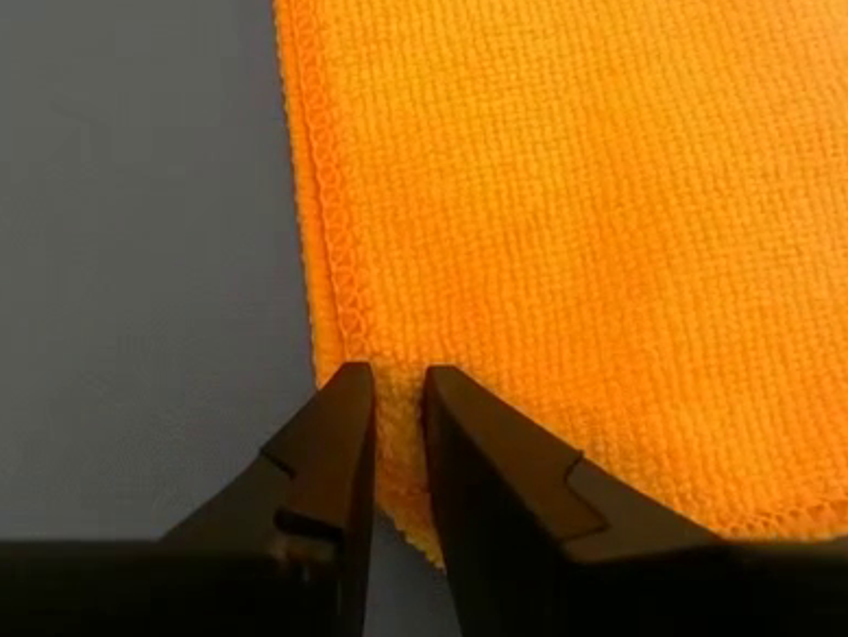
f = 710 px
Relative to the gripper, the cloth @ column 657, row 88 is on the right.
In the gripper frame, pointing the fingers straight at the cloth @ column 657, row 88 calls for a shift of 4.4 centimeters to the right and 4.4 centimeters up.
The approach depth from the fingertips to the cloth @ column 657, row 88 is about 2.6 centimeters.
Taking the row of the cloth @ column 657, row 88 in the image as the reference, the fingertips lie below it.
